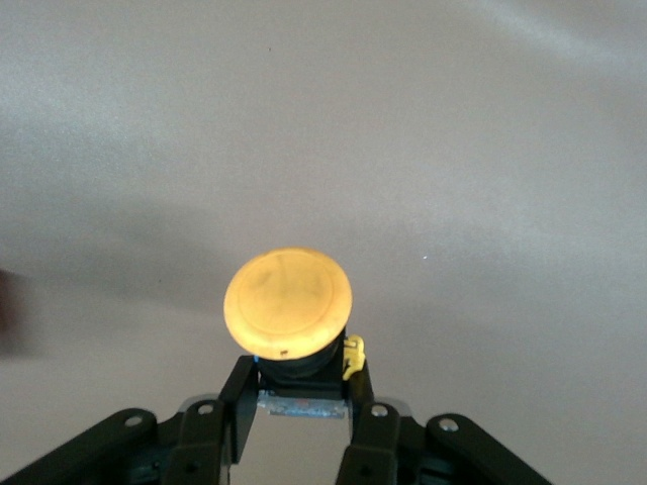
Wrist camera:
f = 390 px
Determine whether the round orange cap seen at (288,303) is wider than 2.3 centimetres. Yes.
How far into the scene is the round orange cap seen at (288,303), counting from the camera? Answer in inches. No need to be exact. 5 inches.
